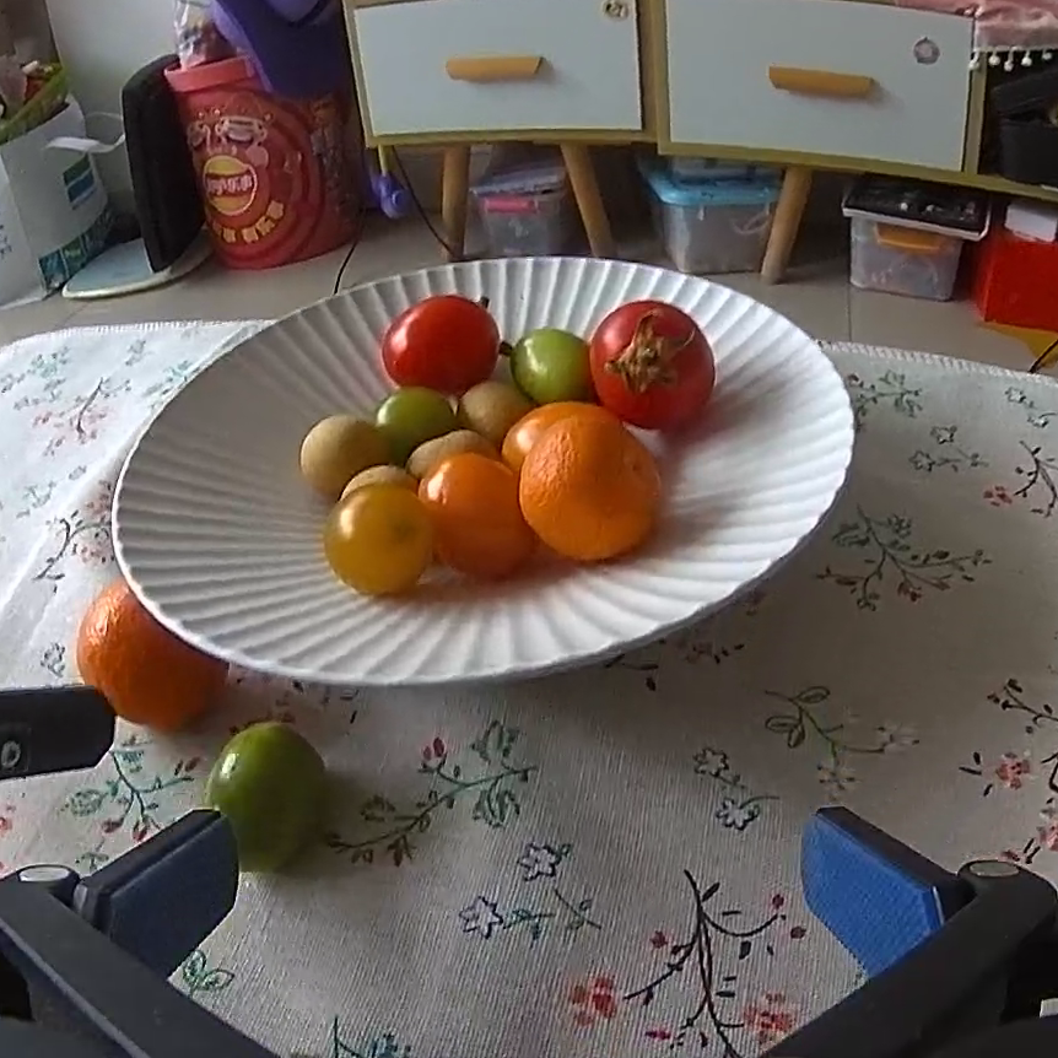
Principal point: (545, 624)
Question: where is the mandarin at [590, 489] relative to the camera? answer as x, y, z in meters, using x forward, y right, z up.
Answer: (0.215, 0.017, 0.027)

